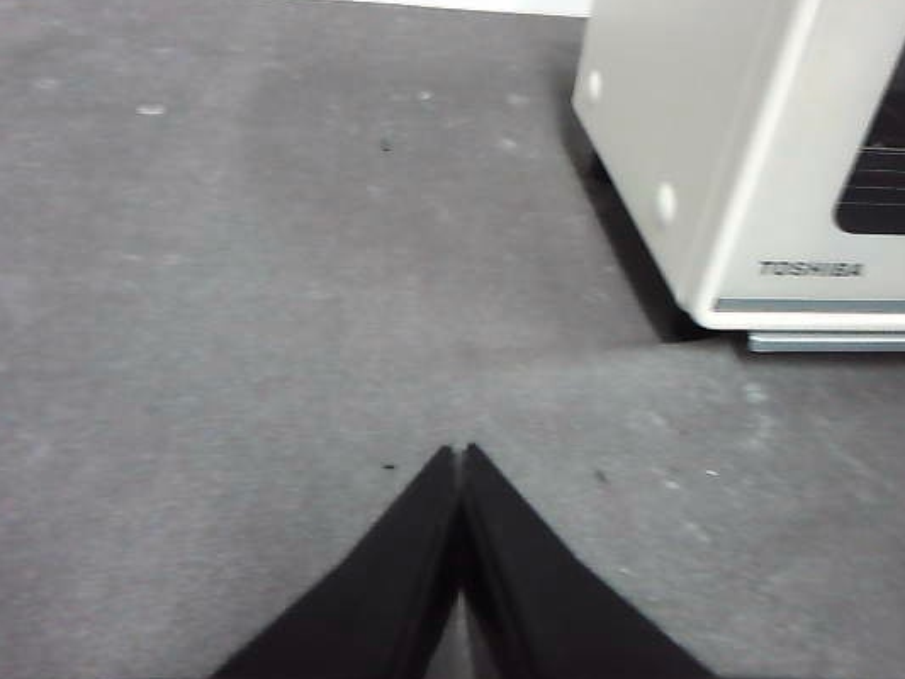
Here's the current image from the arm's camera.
Input: Say whether the oven at (788, 92) is left of the gripper.
Output: nope
Input: After a 31 centimetres push forward along its pointing axis, is the end effector still shy of the oven at (788, 92)?
Output: nope
